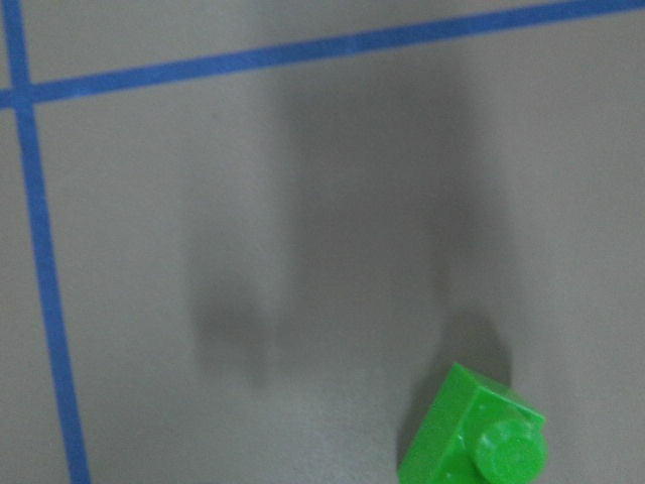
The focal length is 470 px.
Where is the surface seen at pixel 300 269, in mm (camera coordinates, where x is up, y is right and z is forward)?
(-14, -11, 230)

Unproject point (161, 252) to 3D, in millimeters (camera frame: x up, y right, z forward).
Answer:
(-6, -80, 230)

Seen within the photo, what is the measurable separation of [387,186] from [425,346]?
8.1cm

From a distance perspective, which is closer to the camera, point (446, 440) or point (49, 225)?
point (446, 440)

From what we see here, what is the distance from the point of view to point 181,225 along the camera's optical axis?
23.0 cm

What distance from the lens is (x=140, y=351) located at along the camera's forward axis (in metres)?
0.231

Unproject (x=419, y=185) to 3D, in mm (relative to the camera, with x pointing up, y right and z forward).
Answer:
(27, 47, 229)

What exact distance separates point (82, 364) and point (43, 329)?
2.6 cm

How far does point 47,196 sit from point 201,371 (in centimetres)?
11.5

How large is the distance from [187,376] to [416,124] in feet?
0.551

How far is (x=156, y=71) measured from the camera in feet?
0.749

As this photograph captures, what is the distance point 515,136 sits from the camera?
0.228m

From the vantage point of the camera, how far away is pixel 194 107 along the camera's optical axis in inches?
9.01

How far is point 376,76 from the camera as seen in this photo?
0.750ft

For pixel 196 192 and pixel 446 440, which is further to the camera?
pixel 196 192

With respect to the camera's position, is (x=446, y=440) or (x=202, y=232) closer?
(x=446, y=440)

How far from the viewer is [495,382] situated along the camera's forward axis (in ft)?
0.736

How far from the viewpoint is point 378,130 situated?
9.01 inches

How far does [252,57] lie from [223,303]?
122 mm

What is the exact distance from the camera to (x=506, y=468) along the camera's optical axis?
17.9 cm

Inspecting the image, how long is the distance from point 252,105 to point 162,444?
0.569 ft
